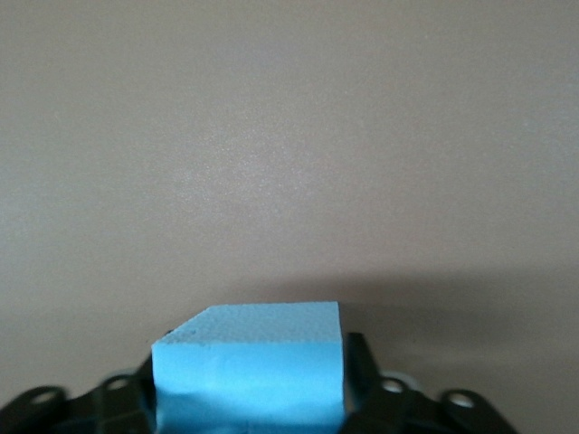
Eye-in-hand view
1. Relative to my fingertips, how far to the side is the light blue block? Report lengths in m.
0.003 meters left
